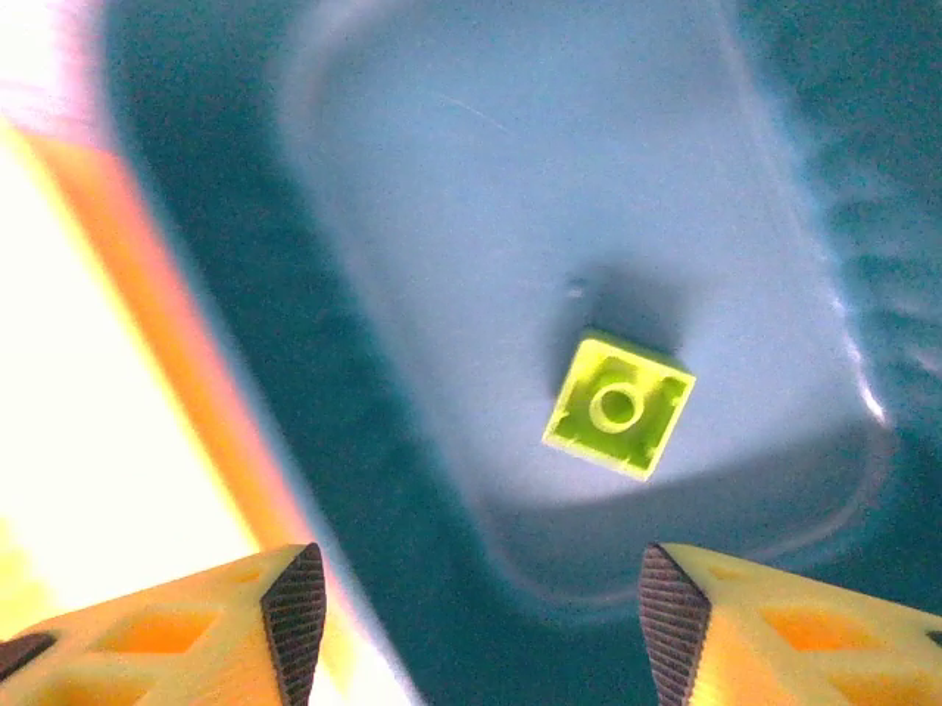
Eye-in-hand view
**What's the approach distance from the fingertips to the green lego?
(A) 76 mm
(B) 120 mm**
A

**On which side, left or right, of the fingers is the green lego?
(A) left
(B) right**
B

